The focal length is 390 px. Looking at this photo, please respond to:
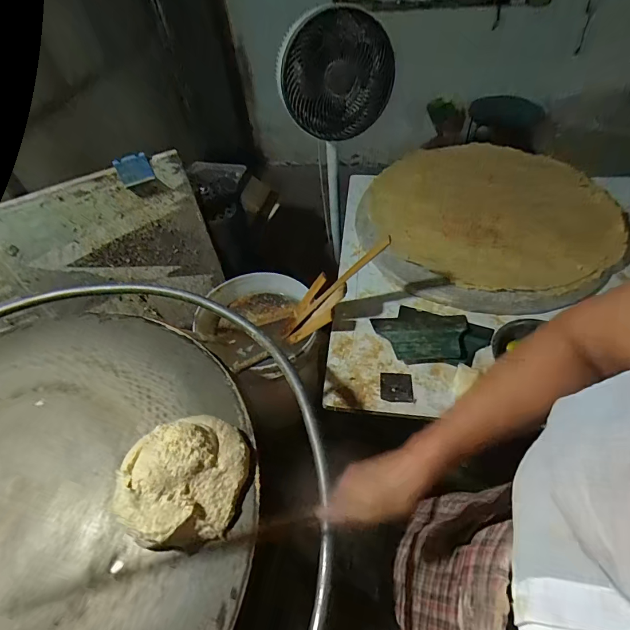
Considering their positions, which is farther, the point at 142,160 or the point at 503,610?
the point at 142,160

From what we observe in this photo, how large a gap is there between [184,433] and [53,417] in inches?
9.00

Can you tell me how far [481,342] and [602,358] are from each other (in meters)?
0.442

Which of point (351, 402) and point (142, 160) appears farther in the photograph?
point (142, 160)

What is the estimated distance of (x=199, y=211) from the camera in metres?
0.957

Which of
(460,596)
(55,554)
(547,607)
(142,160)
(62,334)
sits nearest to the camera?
(547,607)

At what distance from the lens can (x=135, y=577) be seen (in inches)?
16.68

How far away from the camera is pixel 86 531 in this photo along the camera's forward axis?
0.457 meters

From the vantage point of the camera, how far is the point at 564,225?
1.068 m

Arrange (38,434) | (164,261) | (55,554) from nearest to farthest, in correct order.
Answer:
1. (55,554)
2. (38,434)
3. (164,261)

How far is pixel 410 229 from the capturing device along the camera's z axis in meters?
1.022

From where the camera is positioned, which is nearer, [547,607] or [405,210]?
[547,607]

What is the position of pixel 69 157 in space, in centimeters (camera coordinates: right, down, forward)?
(-76.0, -48.7, 120.7)

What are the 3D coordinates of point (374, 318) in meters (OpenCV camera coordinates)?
(0.133, 0.007, 0.869)

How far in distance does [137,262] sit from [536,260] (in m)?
0.960

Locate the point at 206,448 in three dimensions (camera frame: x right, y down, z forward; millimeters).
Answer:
(-130, 160, 469)

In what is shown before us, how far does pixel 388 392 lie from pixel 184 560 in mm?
443

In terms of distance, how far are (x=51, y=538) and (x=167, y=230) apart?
67.9 cm

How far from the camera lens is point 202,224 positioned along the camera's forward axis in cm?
98.3

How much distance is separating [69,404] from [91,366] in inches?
2.61

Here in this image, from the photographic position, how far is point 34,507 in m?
0.480

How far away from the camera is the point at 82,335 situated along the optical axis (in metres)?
0.653

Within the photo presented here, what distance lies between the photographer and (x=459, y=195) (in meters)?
1.072
